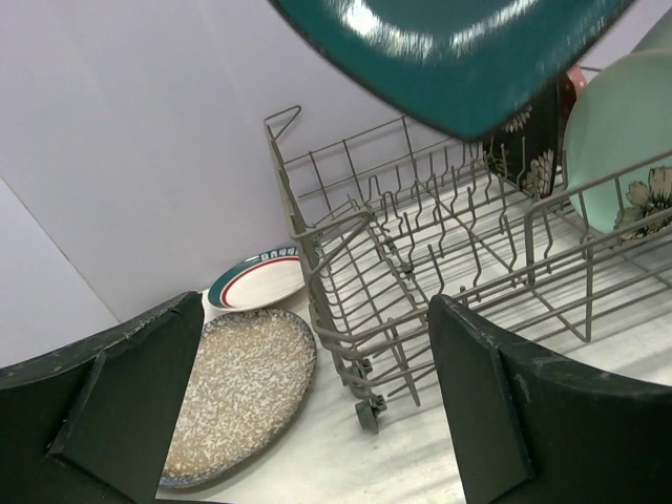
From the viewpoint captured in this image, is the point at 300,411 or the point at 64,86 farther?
the point at 64,86

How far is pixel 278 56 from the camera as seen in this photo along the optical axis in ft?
2.040

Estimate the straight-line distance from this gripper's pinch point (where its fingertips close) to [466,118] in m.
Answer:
0.110

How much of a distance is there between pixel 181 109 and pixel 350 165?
29.0 cm

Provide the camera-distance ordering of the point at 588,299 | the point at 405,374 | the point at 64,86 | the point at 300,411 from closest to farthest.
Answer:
the point at 405,374 < the point at 588,299 < the point at 300,411 < the point at 64,86

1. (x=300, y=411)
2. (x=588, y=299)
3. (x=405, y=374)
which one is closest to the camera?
(x=405, y=374)

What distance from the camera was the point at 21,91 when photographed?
57.3cm

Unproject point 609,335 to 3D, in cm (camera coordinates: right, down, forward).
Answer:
(29.0, 8.2, 42.0)

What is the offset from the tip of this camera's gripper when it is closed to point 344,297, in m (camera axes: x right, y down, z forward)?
(0.030, 0.044, 0.451)

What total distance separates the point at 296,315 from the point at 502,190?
14.26 inches

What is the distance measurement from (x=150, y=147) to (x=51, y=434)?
0.651m

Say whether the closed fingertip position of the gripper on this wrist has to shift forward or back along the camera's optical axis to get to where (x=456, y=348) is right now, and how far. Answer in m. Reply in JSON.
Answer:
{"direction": "back", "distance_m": 0.034}

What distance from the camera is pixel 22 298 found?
0.558 meters

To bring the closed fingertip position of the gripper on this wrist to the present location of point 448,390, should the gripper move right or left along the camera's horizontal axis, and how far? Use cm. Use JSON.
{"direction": "right", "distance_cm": 4.2}

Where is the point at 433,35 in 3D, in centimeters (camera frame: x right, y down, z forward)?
(4.8, -10.1, 18.7)

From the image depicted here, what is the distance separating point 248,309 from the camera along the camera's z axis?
0.609m

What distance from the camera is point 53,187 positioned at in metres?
0.640

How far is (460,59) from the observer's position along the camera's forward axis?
0.597 ft

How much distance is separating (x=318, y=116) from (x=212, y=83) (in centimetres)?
17.2

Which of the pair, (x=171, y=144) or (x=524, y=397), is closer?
(x=524, y=397)

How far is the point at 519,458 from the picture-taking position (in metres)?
0.076

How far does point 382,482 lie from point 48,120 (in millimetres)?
651

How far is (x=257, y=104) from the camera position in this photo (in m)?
0.649

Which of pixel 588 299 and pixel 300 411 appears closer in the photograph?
pixel 588 299

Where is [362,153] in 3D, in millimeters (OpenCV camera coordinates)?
(61, -179, 724)

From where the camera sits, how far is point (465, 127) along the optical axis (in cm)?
18.6

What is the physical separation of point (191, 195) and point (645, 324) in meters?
0.645
